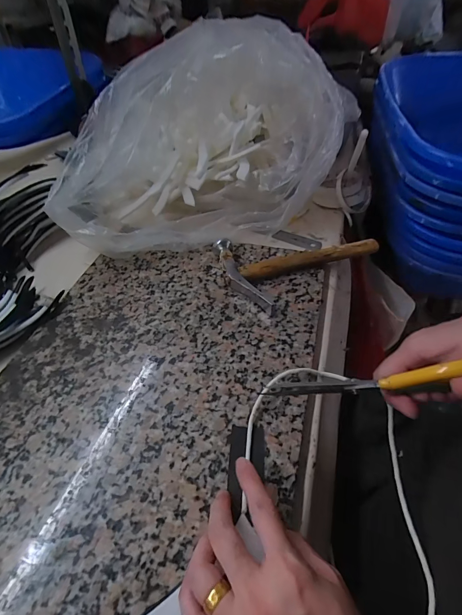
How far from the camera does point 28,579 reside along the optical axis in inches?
9.62

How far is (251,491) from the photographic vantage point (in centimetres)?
24.1

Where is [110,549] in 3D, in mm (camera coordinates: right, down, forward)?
(-98, 196, 255)

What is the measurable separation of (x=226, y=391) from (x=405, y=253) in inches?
20.03

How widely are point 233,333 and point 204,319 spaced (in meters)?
0.04

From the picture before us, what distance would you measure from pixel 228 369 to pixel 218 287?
12.9 cm

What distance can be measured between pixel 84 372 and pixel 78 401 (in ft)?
0.12

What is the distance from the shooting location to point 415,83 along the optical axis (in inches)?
35.06

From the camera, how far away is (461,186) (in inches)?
19.63

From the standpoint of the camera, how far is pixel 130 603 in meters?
0.23

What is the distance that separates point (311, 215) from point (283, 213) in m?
0.08

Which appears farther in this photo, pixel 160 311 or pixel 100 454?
pixel 160 311

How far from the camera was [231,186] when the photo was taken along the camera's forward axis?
523mm

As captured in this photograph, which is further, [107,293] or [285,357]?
[107,293]

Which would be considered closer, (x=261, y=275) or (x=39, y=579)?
(x=39, y=579)

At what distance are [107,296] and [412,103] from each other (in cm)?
105.5

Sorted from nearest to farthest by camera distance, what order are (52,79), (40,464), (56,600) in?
(56,600), (40,464), (52,79)

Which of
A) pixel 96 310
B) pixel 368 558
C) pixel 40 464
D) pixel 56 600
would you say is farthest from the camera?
pixel 96 310

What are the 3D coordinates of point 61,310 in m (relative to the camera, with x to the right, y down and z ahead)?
(-0.228, 0.004, 0.422)

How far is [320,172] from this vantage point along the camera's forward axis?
47.3 centimetres

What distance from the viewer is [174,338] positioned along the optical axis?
1.273ft

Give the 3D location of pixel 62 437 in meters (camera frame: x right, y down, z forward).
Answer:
(-0.169, 0.130, 0.316)

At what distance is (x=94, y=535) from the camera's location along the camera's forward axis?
0.26 m
